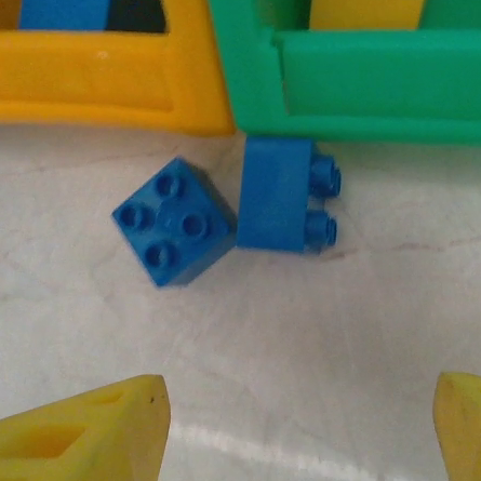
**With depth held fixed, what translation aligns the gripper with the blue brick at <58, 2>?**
left by 7.5 centimeters, up by 8.0 centimeters

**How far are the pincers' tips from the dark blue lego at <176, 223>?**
about 7.0 centimeters

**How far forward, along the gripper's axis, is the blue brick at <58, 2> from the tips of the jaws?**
about 8.1 centimeters

